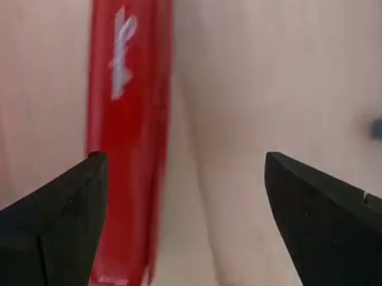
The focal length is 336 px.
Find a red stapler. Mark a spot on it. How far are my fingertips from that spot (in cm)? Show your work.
Where the fingertips would meet: pixel (191, 170), depth ≈ 11.0 cm
Red stapler: pixel (126, 109), depth ≈ 14.5 cm
Forward = object depth - fingertip depth = 14.5 - 11.0 = 3.5 cm
Right of the fingertips ≈ -2.4 cm
Down from the fingertips ≈ -2.0 cm
Total distance = √(forward² + right² + down²) = √(3.5² + (-2.4)² + (-2.0)²) = 4.7 cm
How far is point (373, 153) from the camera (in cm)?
19.9
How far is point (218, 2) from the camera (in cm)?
19.7
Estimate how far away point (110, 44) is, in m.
0.142
